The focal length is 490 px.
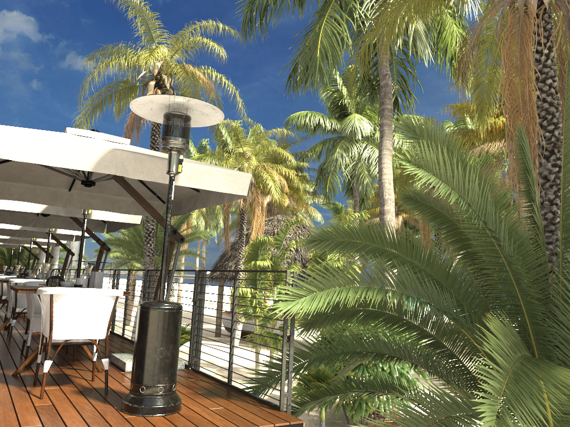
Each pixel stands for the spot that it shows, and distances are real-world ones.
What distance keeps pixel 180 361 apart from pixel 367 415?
18.1ft

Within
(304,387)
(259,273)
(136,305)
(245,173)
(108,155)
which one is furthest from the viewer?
(136,305)

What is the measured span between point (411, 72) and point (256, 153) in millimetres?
9150

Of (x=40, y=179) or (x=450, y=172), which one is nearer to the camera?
(x=450, y=172)

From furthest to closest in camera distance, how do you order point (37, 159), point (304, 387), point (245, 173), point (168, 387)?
point (304, 387), point (245, 173), point (37, 159), point (168, 387)

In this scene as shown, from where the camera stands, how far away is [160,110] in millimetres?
3794

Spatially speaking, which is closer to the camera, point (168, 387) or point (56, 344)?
point (168, 387)

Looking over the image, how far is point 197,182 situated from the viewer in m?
4.23

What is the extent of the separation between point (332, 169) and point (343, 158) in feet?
6.13

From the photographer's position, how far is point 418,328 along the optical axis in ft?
16.3

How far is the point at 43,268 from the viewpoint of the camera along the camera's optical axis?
186 inches

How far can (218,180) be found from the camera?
4.34 metres

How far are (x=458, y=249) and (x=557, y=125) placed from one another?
2678mm

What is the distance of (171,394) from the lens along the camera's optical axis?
3.34 metres

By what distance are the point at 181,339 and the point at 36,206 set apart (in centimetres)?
977

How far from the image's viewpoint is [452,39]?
14644 millimetres

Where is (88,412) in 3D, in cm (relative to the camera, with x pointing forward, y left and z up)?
(321, 128, -136)

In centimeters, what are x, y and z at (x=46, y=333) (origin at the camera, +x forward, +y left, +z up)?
(368, 178, -96)

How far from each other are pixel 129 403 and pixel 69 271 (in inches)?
370

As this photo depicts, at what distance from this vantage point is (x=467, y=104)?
18281mm

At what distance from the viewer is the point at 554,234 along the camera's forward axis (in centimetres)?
638

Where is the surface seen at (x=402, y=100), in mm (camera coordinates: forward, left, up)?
(14458, -3449, 3042)
